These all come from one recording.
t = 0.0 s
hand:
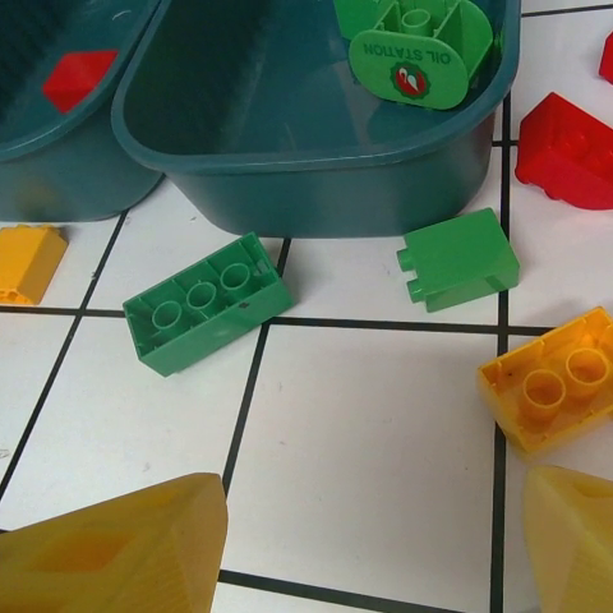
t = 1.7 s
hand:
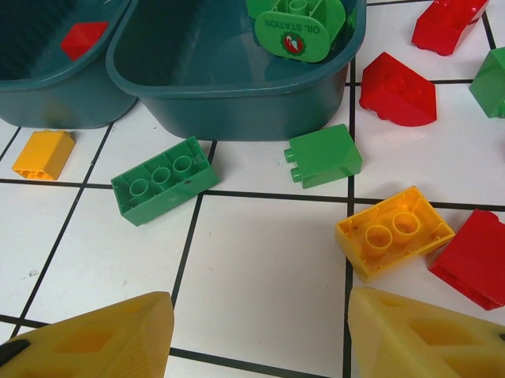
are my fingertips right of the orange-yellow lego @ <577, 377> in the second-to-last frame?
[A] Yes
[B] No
B
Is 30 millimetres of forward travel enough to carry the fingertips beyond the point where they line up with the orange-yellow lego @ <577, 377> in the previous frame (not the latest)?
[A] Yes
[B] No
B
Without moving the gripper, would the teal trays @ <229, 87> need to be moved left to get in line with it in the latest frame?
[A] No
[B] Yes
A
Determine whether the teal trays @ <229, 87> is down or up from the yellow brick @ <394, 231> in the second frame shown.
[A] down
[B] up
B
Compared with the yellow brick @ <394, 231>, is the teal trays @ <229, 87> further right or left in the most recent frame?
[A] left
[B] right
A
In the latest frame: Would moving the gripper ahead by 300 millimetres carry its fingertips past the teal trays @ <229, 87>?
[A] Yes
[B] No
A
